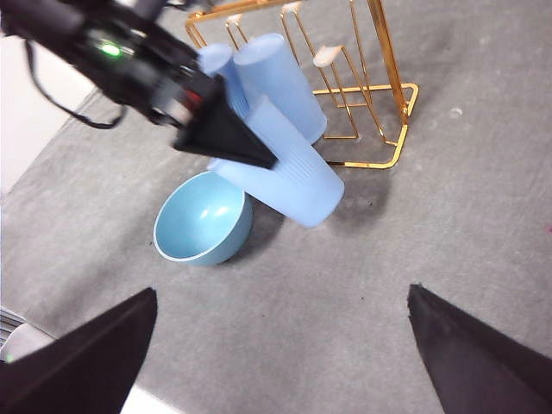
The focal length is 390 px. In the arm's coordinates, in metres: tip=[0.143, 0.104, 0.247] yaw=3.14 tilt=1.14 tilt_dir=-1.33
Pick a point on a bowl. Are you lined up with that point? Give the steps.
Bowl: pixel (202, 226)
Going straight down, the gripper lands: below the picture
Gap right in the picture ~ -0.210 m
Gap up in the picture ~ 0.236 m
Picture right, in the arm's axes = (cos(yaw), sin(yaw)) = (cos(3.14), sin(3.14)) = (-1.000, 0.002)
Picture up, in the arm's axes = (-sin(yaw), cos(yaw)) = (-0.002, -1.000)
Move = gap right * picture right + gap up * picture up = -0.210 * (-1.000, 0.002) + 0.236 * (-0.002, -1.000) = (0.210, -0.236) m
Target = tip + move = (0.143, 0.104) + (0.210, -0.236) = (0.353, -0.132) m
Length of the move = sqrt(0.210**2 + (-0.236)**2) = 0.316 m
Lined up (within 0.02 m)? 0.316 >= 0.02, so no
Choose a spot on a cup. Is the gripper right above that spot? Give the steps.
Cup: pixel (302, 187)
Going straight down, the gripper lands: below the picture
Gap right in the picture ~ -0.038 m
Gap up in the picture ~ 0.157 m
Picture right, in the arm's axes = (cos(yaw), sin(yaw)) = (cos(3.14), sin(3.14)) = (-1.000, 0.002)
Picture up, in the arm's axes = (-sin(yaw), cos(yaw)) = (-0.002, -1.000)
Move = gap right * picture right + gap up * picture up = -0.038 * (-1.000, 0.002) + 0.157 * (-0.002, -1.000) = (0.038, -0.157) m
Target = tip + move = (0.143, 0.104) + (0.038, -0.157) = (0.181, -0.053) m
Length of the move = sqrt(0.038**2 + (-0.157)**2) = 0.162 m
Lined up (within 0.02 m)? 0.162 >= 0.02, so no
